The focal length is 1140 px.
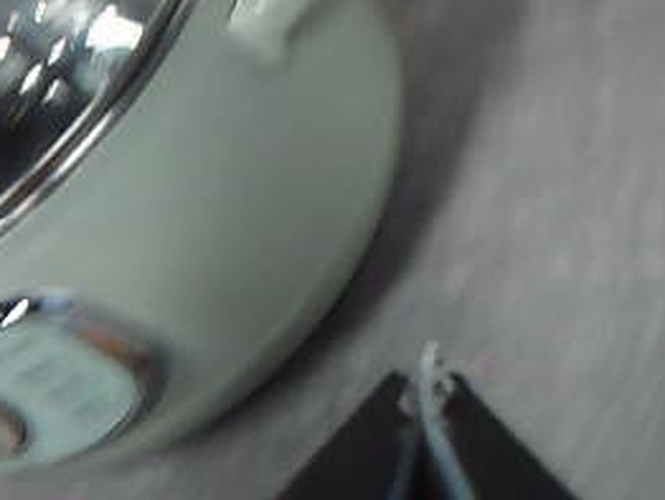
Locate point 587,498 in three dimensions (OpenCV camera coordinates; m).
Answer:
(0.075, 0.074, 0.339)

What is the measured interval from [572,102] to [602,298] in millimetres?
86

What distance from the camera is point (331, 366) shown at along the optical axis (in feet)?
1.37

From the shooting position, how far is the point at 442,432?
11.1cm

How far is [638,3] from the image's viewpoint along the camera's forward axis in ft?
1.39

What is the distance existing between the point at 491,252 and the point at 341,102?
0.07 meters

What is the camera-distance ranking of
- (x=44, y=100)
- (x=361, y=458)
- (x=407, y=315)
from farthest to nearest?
(x=44, y=100) > (x=407, y=315) > (x=361, y=458)

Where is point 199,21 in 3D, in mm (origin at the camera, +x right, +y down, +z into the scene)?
(-39, -68, 340)

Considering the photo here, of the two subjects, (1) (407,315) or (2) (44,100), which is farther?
(2) (44,100)

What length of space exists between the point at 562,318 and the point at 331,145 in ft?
0.32

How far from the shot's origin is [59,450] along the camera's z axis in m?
0.38

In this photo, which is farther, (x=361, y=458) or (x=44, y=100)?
(x=44, y=100)

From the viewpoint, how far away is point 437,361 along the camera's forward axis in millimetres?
373

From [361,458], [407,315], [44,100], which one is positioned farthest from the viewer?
[44,100]

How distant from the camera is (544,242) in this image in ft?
1.29

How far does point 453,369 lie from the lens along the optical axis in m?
0.38

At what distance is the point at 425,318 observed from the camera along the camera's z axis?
0.41 m

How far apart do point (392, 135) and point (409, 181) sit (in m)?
0.03

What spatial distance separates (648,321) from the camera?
13.99 inches

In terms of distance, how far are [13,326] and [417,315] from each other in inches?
5.43

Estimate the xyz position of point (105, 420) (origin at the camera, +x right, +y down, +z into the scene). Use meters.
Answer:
(-0.071, 0.053, 0.375)

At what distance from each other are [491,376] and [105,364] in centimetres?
12.3
